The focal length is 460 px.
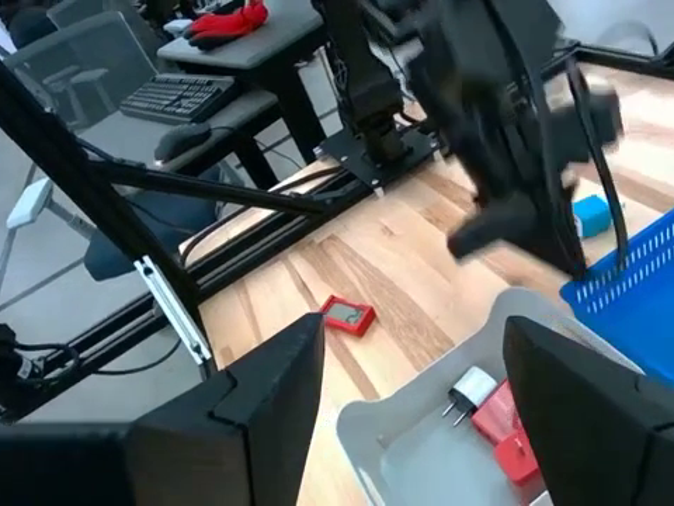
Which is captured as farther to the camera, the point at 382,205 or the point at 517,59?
the point at 382,205

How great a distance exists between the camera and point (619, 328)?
1.268 ft

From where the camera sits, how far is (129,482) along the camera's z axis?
0.122 ft

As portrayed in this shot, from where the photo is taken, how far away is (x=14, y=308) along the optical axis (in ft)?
9.593

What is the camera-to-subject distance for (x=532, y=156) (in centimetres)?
30.7

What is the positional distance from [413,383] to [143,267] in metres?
0.390

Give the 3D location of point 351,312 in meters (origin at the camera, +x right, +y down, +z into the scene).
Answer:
(0.018, 0.068, 0.520)

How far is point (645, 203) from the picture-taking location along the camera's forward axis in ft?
1.562

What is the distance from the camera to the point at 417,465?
1.234 ft

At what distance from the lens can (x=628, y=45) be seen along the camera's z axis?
67.5 centimetres

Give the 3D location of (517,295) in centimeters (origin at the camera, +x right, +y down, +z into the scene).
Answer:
(15.1, 3.6, 36.8)

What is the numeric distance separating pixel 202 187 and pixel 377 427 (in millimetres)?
365

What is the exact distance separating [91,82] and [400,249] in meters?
1.632

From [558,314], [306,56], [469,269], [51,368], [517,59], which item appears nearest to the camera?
[517,59]

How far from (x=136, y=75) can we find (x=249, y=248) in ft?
4.482

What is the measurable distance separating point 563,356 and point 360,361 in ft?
1.356

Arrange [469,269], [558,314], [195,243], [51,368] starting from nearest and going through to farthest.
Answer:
[558,314], [469,269], [51,368], [195,243]

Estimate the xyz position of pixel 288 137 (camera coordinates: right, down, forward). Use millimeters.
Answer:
(-116, -283, 1127)

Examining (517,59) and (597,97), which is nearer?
(517,59)

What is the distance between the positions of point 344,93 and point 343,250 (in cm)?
21.0

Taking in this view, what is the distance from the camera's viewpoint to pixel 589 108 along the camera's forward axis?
0.277 metres

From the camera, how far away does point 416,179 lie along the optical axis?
0.679 m

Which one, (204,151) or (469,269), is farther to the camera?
(204,151)
